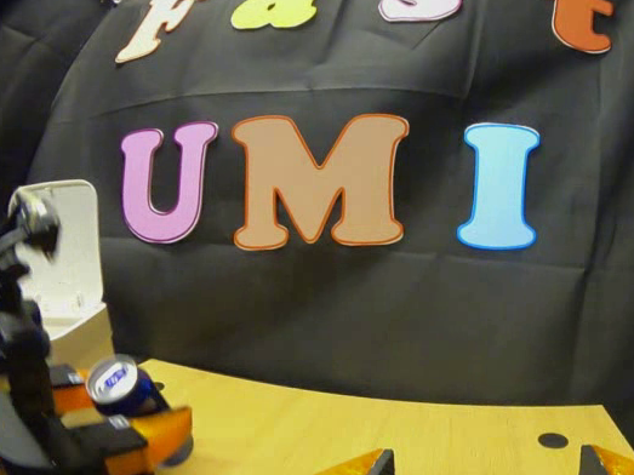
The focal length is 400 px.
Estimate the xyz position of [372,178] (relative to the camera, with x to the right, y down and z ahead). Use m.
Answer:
(0.103, -0.130, 0.769)

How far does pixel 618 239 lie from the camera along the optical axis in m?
0.61

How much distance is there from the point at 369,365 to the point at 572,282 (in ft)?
1.50

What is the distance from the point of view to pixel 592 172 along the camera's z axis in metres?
0.62

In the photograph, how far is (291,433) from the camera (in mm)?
629

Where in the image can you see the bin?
(75, 321)

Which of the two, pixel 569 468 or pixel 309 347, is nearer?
pixel 569 468

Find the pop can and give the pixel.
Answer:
(120, 385)

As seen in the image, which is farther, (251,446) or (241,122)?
(241,122)

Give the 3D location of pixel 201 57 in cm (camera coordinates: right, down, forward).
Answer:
(-34.2, -51.6, 89.6)

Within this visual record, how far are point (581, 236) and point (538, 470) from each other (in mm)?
498

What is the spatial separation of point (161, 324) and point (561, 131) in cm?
101.6

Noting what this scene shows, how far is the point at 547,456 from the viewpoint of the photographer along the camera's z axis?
18.25 inches

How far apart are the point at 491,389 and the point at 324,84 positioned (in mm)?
808

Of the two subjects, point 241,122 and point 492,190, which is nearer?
point 492,190

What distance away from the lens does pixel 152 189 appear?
92.3 cm

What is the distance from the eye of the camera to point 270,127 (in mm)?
833

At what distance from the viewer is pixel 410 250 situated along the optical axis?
2.455 ft

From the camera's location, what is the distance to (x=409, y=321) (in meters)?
0.75
